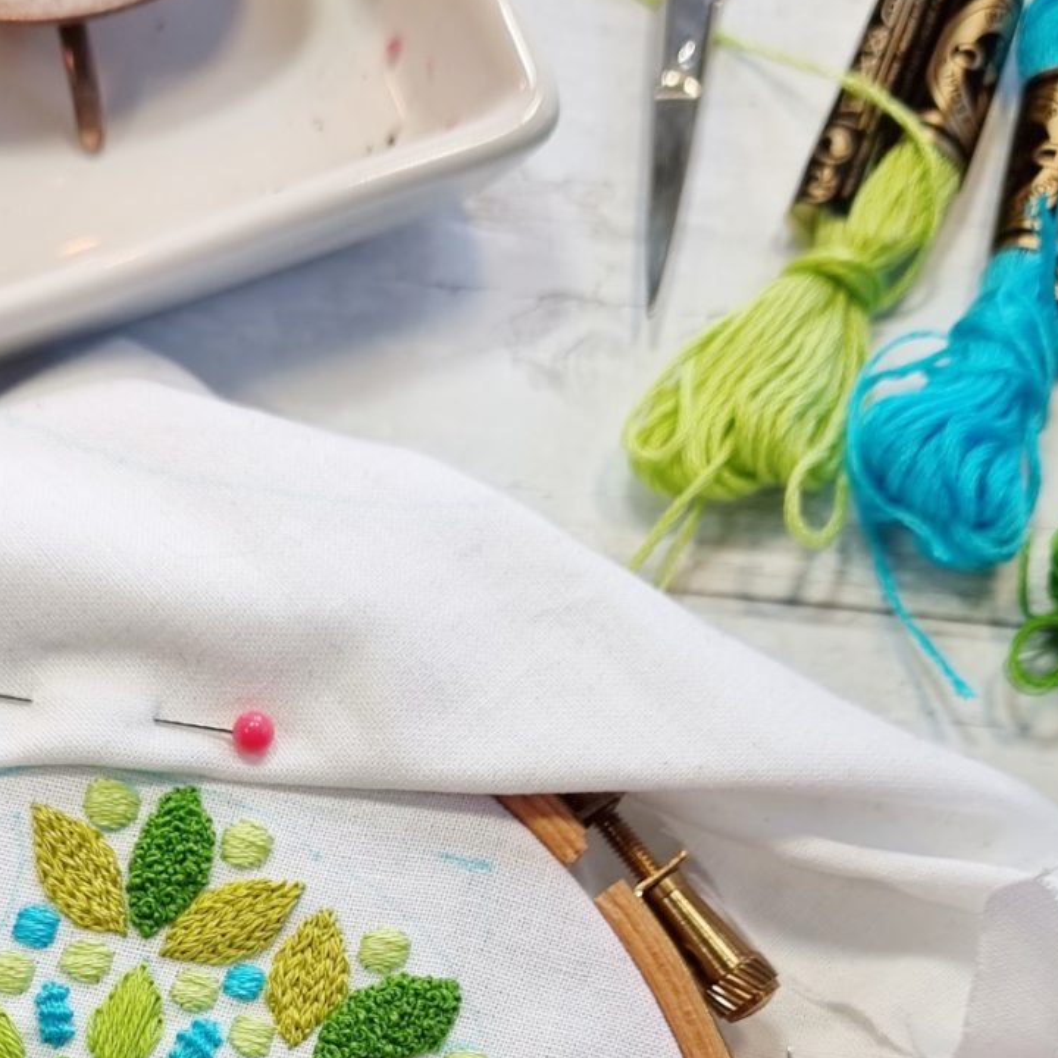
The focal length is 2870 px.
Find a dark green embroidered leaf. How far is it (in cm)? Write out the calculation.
Pixel: (169, 861)
Opposite edges: (143, 935), (194, 789)
Size in the image = √((194 − 143)² + (935 − 789)²) = 155 px
Physical size ≈ 1.9 cm
Depth = focal length × physical size ÷ size in the image = 2870 × 1.9 ÷ 155 = 35.2 cm
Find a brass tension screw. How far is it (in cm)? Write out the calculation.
Pixel: (685, 916)
Opposite edges: (585, 795), (761, 1007)
Size in the image = √((761 − 585)² + (1007 − 795)²) = 276 px
Physical size ≈ 3.4 cm
Depth = focal length × physical size ÷ size in the image = 2870 × 3.4 ÷ 276 = 35.4 cm
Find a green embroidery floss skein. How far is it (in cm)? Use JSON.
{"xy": [833, 287], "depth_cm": 39.4}
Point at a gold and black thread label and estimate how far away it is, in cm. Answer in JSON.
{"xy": [883, 69], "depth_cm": 40.1}
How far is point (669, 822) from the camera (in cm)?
36.8
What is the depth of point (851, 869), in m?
0.360
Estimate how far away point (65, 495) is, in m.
0.359
